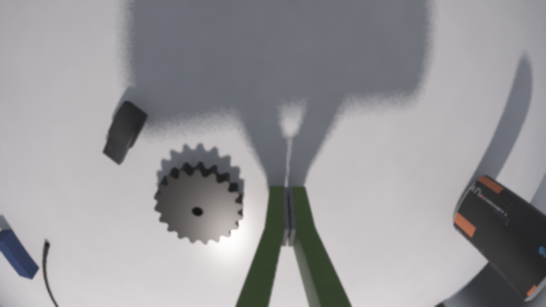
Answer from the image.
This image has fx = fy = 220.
Query: how far left or right do the fingers have to go to be in line with the can at (492,229)
I need it in mm.
Result: 174 millimeters right.
Query: What distance is the can at (492,229) from the camera at, in mm?
Result: Approximately 109 millimeters.
Query: By how much should the gripper move forward to bring its tips level with the surface at (415,215), in mm?
Result: Approximately 11 millimeters.
Query: Is the surface at (397,18) on the gripper's line, within 50 millimeters? True or false?
Result: False.
Query: Which lies nearer to the arm's fingertips, the gear at (202,195) or the plug at (124,131)?
Result: The gear.
